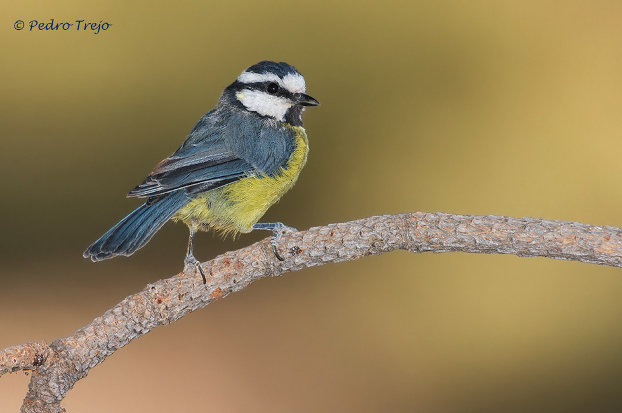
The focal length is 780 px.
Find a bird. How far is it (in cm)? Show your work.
Location: (224, 167)
Opposite edges: (93, 260), (304, 91)
Apparent size = √((304 − 93)² + (260 − 91)²) = 270 px
Physical size ≈ 9.8 cm
Distance = focal length × physical size ÷ apparent size = 780 × 9.8 ÷ 270 = 28.3 cm
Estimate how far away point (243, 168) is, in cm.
28.0
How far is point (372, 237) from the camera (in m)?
0.242
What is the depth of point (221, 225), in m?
0.285
